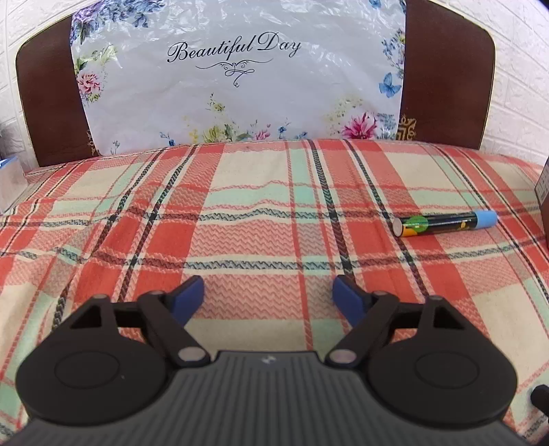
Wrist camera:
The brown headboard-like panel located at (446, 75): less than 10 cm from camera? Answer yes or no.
no
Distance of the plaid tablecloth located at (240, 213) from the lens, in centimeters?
approximately 20.8 cm
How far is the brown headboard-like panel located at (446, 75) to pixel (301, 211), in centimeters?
approximately 34.3 cm
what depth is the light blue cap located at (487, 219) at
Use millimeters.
approximately 183 mm
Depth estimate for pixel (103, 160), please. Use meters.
approximately 0.318 m
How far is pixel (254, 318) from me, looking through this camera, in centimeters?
approximately 13.8 cm
